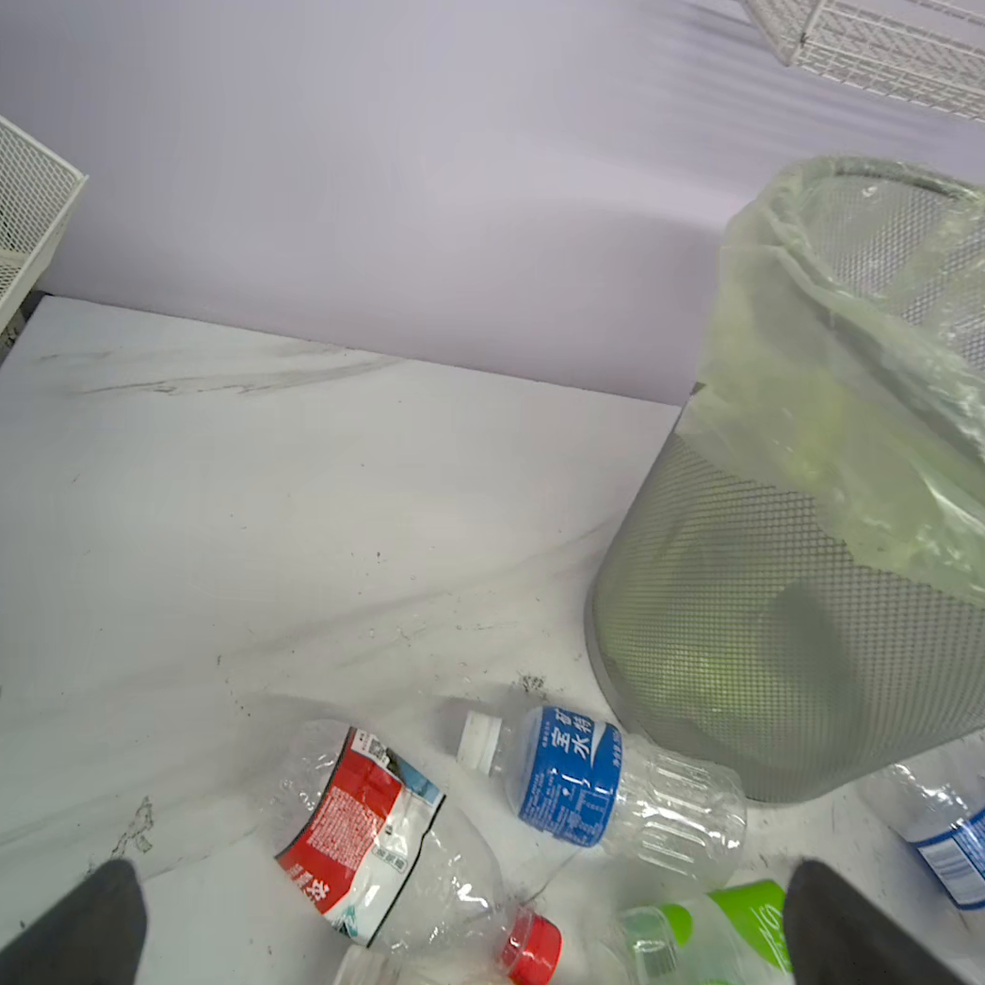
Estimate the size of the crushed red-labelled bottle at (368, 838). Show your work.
True size ≈ 14.5 cm
Endpoints: (287, 754), (485, 960)
Size in pixels = sqrt((485 - 287)^2 + (960 - 754)^2) = 286 px
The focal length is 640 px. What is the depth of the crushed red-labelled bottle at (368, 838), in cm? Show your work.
Distance = focal length * true size / size in pixels = 640 * 14.5 / 286 = 32.4 cm
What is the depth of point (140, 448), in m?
0.472
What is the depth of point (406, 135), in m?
0.484
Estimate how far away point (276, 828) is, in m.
0.347
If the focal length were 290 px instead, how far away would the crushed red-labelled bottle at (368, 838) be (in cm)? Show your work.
Distance = focal length * true size / size in pixels = 290 * 14.5 / 286 = 14.7 cm
